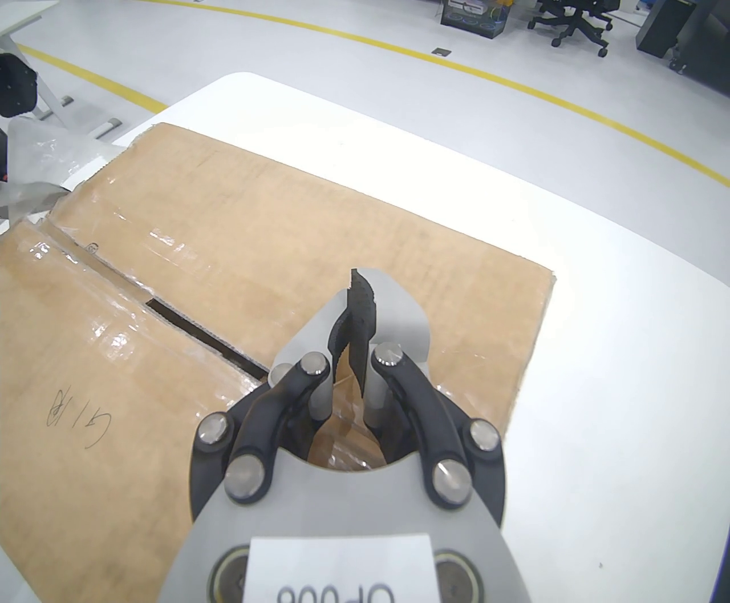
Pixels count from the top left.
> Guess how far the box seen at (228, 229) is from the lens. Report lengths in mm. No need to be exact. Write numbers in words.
one hundred sixty-four millimetres
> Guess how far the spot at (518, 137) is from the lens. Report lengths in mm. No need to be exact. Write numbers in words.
one thousand three hundred ninety-nine millimetres
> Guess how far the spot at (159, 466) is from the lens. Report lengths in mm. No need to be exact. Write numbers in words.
one hundred nine millimetres
